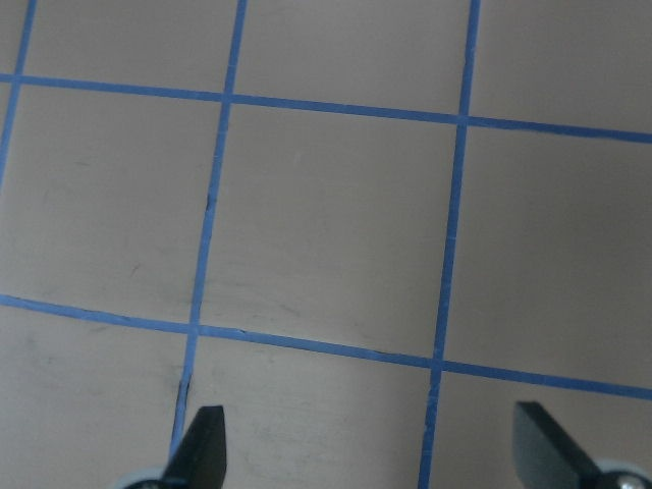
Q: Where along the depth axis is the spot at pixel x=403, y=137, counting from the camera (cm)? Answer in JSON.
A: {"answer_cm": 45.9}
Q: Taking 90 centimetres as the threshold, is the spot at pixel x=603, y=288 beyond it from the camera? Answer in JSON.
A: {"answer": false}
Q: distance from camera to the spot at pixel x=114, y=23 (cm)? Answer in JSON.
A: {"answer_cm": 49.1}
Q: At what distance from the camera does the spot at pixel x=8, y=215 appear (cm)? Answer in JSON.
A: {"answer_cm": 48.0}
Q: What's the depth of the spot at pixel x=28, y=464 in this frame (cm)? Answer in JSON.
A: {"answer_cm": 45.6}
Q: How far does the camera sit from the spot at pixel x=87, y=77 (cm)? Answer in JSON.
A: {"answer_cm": 48.8}
